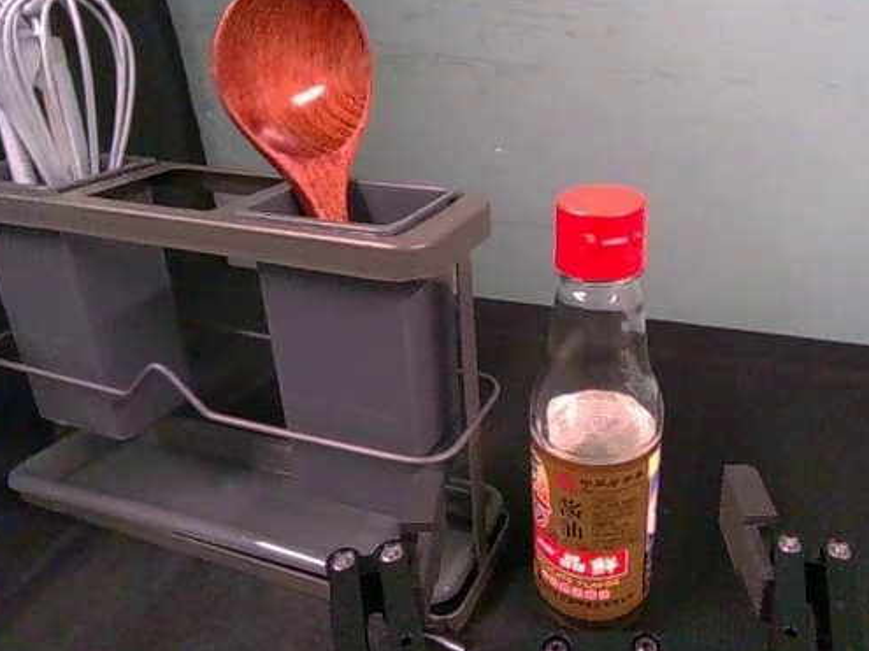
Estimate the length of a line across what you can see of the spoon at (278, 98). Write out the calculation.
Actual span ~ 5.5 cm
Endpoints: (222, 98), (369, 98)
Apparent span = 369 - 222 = 147 px
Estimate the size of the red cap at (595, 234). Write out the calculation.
Actual span ~ 2.7 cm
Endpoints: (555, 234), (645, 234)
Apparent span = 645 - 555 = 90 px
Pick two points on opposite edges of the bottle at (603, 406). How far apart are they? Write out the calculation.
Actual span ~ 4.5 cm
Endpoints: (531, 406), (662, 406)
Apparent span = 662 - 531 = 131 px
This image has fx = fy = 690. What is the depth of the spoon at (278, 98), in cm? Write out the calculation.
Depth = focal length * actual span / apparent span = 690 * 5.5 / 147 = 25.8 cm
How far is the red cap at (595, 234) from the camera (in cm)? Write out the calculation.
Depth = focal length * actual span / apparent span = 690 * 2.7 / 90 = 20.7 cm
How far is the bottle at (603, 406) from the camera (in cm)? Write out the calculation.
Depth = focal length * actual span / apparent span = 690 * 4.5 / 131 = 23.7 cm
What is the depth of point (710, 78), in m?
0.72
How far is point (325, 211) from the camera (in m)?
0.26
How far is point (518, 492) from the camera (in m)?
0.35
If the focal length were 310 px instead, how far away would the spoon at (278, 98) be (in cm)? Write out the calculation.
Depth = focal length * actual span / apparent span = 310 * 5.5 / 147 = 11.6 cm
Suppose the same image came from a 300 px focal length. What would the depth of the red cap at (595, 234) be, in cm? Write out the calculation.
Depth = focal length * actual span / apparent span = 300 * 2.7 / 90 = 9.0 cm
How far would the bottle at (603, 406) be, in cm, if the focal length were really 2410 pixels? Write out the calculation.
Depth = focal length * actual span / apparent span = 2410 * 4.5 / 131 = 82.8 cm
